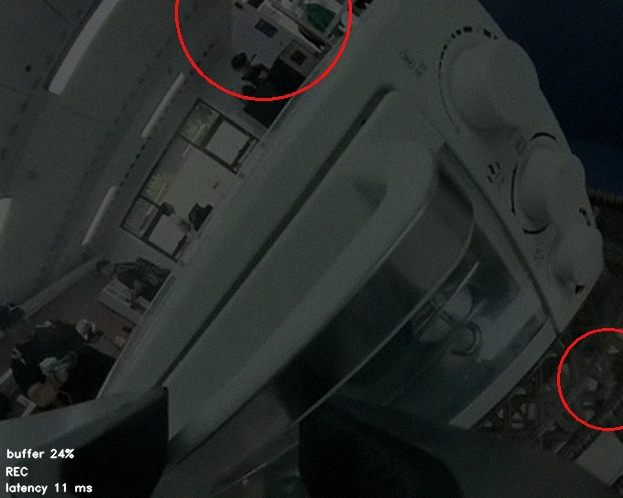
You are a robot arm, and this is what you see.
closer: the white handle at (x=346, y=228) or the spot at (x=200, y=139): the white handle at (x=346, y=228)
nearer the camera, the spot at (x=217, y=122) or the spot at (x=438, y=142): the spot at (x=438, y=142)
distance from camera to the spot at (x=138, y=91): 10.7 ft
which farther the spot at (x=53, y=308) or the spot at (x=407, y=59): the spot at (x=53, y=308)
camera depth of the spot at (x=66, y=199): 9.8 ft
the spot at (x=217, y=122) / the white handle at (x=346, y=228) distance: 16.0 ft
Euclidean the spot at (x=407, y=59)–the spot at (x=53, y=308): 16.3 ft
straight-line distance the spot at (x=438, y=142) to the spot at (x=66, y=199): 15.3 ft
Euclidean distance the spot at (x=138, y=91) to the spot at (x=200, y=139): 4.2 ft
